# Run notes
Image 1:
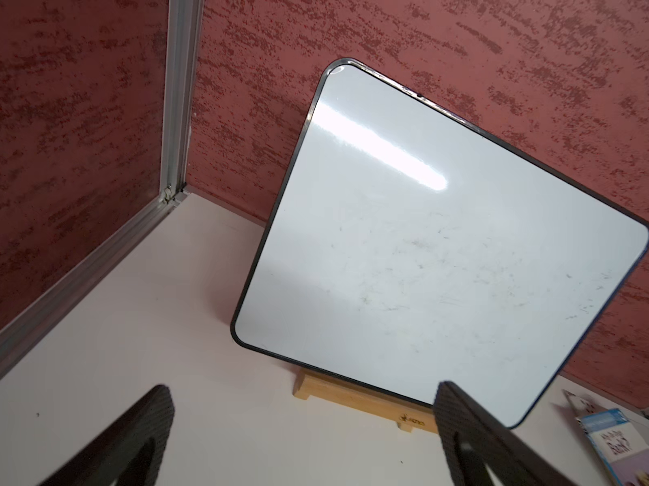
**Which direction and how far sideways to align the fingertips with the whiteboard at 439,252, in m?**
right by 0.148

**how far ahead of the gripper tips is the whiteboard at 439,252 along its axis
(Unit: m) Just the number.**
0.197

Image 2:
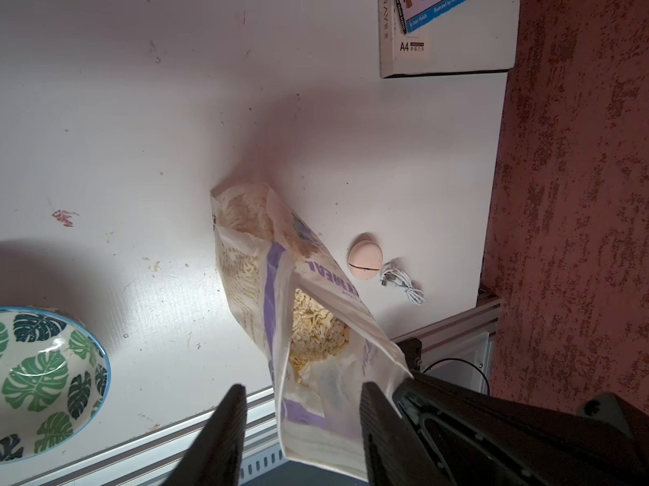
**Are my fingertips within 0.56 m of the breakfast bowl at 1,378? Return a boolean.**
True

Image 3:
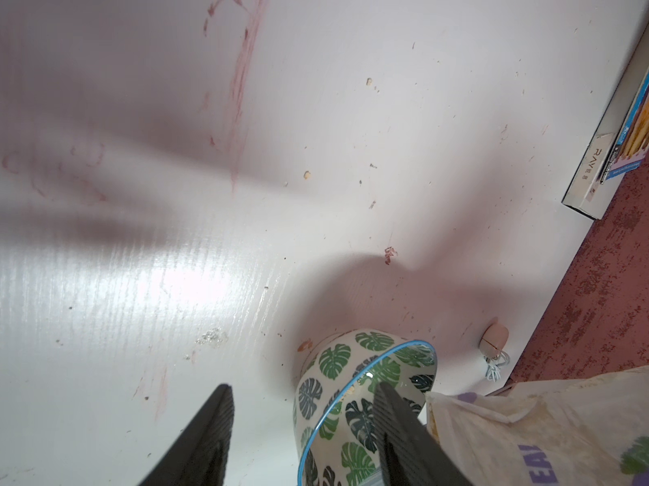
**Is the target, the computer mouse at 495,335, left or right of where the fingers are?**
right

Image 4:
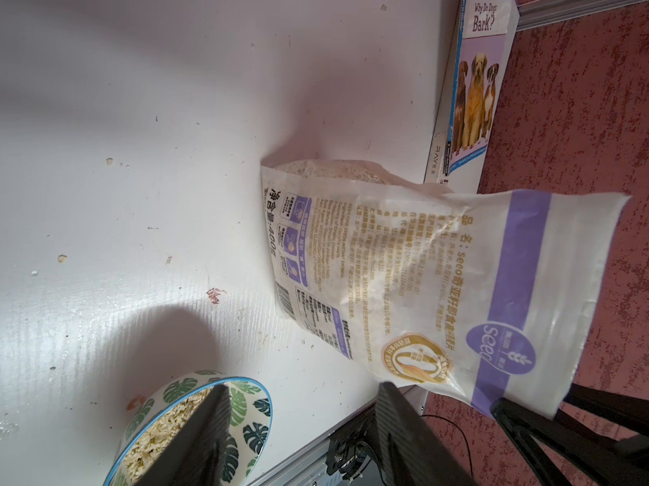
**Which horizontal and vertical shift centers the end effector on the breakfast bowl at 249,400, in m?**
left by 0.045, down by 0.130

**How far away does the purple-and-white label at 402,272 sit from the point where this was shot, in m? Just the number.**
0.160

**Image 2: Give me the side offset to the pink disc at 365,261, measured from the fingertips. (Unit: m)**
right by 0.080

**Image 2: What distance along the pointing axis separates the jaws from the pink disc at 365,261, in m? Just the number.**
0.242

